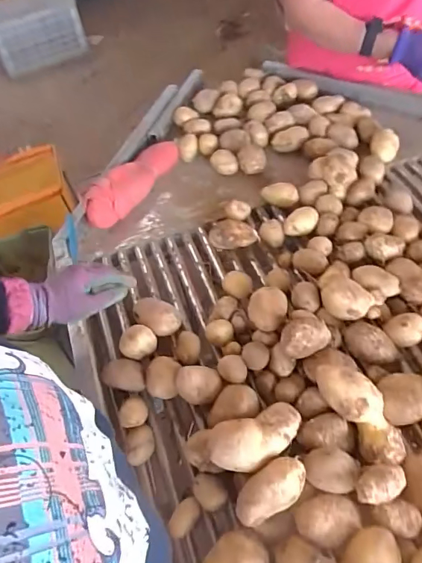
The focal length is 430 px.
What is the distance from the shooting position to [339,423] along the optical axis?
597 mm

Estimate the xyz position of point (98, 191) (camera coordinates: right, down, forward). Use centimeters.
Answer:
(-22.6, -17.9, 86.4)

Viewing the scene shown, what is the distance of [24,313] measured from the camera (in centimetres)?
55.9

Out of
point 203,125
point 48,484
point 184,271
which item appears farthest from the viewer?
point 203,125

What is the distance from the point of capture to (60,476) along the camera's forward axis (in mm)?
300

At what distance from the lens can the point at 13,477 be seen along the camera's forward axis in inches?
10.47

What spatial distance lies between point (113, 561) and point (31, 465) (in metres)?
0.092

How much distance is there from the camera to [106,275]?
63.1 cm

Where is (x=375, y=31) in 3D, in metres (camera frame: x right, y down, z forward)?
(0.341, -0.518, 0.899)

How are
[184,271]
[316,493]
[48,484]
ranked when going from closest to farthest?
[48,484] < [316,493] < [184,271]

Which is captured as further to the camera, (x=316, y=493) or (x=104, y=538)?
(x=316, y=493)

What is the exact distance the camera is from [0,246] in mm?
1156

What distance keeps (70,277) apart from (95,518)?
1.162 feet

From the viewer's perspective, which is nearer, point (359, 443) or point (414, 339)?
point (359, 443)

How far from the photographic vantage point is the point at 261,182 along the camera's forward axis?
989 mm

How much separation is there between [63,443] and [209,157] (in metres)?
0.789

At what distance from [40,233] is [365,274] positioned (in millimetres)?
815

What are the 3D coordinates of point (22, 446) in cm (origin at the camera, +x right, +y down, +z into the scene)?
(-12.4, 10.8, 28.4)

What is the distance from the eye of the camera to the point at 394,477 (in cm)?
53.0

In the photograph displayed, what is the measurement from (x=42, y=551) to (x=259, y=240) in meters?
0.668

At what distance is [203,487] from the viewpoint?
583 millimetres

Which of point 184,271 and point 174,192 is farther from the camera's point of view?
point 174,192

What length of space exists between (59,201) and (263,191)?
627mm
